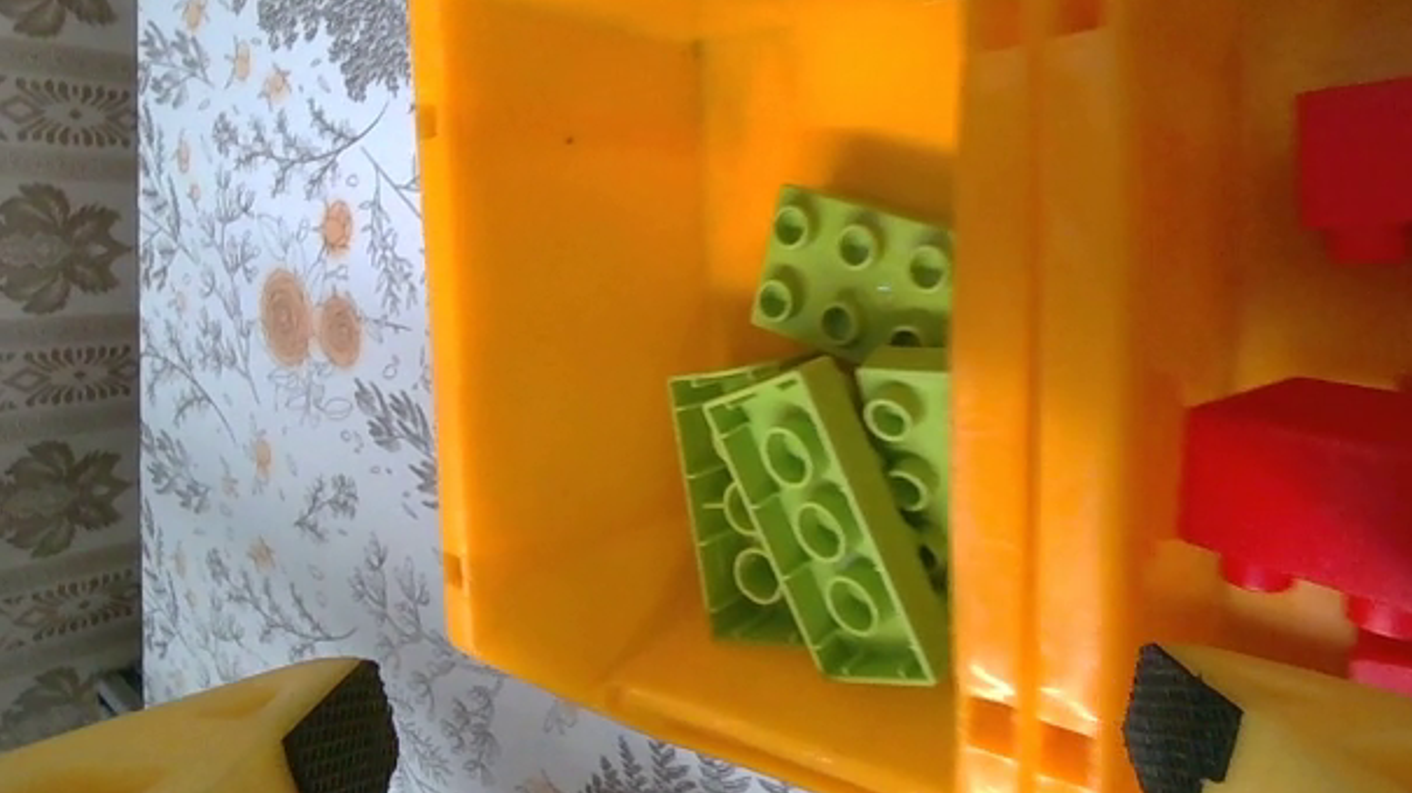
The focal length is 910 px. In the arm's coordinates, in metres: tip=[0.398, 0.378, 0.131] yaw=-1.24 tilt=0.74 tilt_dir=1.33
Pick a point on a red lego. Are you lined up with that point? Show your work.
Red lego: pixel (1392, 155)
Going straight down, the gripper lands at: (1091, 490)
Gap right in the picture ~ 0.050 m
Gap up in the picture ~ 0.058 m
Picture right, in the arm's axes = (cos(yaw), sin(yaw)) = (cos(-1.24), sin(-1.24)) = (0.325, -0.946)
Picture up, in the arm's axes = (-sin(yaw), cos(yaw)) = (0.946, 0.325)
Move = gap right * picture right + gap up * picture up = 0.050 * (0.325, -0.946) + 0.058 * (0.946, 0.325) = (0.071, -0.028) m
Goal = tip + move = (0.398, 0.378) + (0.071, -0.028) = (0.469, 0.350) m
Length of the move = sqrt(0.071**2 + (-0.028)**2) = 0.076 m
Lined up (within 0.02 m)? 0.076 >= 0.02, so no
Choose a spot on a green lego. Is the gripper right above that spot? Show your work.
Green lego: pixel (792, 439)
Going straight down, the gripper lands at: (1091, 490)
Gap right in the picture ~ -0.048 m
Gap up in the picture ~ 0.011 m
Picture right, in the arm's axes = (cos(yaw), sin(yaw)) = (cos(-1.24), sin(-1.24)) = (0.325, -0.946)
Picture up, in the arm's axes = (-sin(yaw), cos(yaw)) = (0.946, 0.325)
Move = gap right * picture right + gap up * picture up = -0.048 * (0.325, -0.946) + 0.011 * (0.946, 0.325) = (-0.005, 0.049) m
Goal = tip + move = (0.398, 0.378) + (-0.005, 0.049) = (0.393, 0.427) m
Length of the move = sqrt((-0.005)**2 + 0.049**2) = 0.049 m
Lined up (within 0.02 m)? 0.049 >= 0.02, so no
